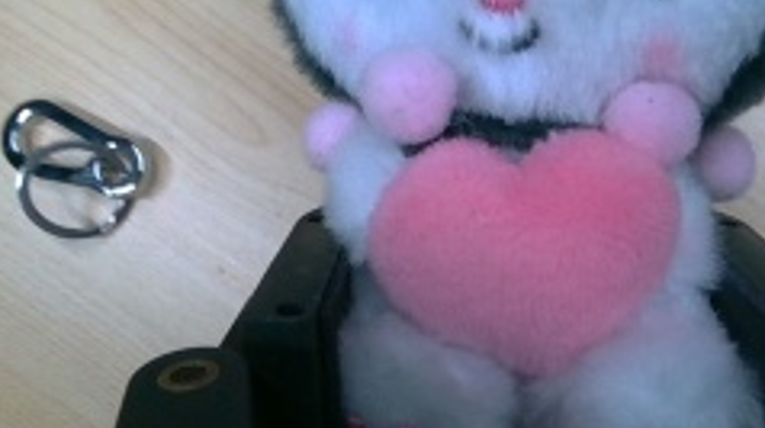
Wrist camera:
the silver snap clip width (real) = 4 cm
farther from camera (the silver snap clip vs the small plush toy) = the silver snap clip
